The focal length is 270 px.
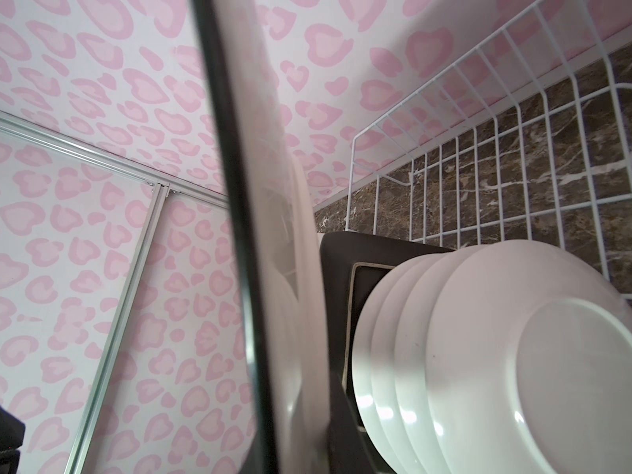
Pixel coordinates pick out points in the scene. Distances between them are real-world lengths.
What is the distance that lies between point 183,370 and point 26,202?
0.527 metres

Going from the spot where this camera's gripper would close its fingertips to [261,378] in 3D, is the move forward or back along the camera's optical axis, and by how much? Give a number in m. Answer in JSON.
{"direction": "back", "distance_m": 0.033}

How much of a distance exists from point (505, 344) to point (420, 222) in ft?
0.943

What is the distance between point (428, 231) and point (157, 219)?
0.666m

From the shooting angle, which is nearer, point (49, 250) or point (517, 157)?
point (517, 157)

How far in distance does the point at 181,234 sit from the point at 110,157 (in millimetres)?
253

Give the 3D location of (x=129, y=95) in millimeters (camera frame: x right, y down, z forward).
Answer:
(-358, -254, 491)

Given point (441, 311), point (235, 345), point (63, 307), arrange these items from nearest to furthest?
point (441, 311), point (63, 307), point (235, 345)

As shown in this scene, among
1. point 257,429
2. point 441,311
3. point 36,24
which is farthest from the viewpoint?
point 36,24

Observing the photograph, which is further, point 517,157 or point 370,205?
point 370,205

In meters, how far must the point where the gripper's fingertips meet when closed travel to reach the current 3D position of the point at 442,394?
0.128

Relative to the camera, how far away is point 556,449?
6.44 inches

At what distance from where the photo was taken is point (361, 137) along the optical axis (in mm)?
517

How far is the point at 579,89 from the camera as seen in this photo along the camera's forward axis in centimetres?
31.6

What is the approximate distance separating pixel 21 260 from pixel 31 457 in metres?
0.383

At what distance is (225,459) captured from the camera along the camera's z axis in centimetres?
70.7

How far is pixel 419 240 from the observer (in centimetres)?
43.8

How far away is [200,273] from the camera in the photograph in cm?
76.3

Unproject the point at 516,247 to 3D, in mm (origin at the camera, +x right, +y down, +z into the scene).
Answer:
(155, 8, 214)

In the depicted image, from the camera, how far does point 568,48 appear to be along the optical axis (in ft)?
1.078

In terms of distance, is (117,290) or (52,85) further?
(117,290)

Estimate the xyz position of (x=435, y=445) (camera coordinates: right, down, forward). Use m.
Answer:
(0.079, 0.131, 0.180)

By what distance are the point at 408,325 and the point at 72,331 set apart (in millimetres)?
746

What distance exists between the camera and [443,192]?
0.426 metres

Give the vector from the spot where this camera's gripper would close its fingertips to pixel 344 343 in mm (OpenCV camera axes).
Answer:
(32, 41, 152)

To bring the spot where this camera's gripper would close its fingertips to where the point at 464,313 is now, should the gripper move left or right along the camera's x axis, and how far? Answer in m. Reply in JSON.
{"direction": "right", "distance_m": 0.108}

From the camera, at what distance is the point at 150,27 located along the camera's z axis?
373 mm
